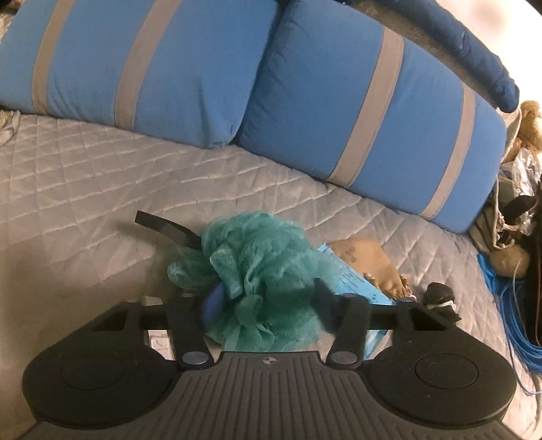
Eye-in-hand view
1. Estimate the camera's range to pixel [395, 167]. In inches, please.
16.0 inches
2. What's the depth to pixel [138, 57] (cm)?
28.7 centimeters
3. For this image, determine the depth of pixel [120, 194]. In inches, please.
10.4 inches
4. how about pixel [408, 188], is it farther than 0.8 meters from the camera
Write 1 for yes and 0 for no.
0
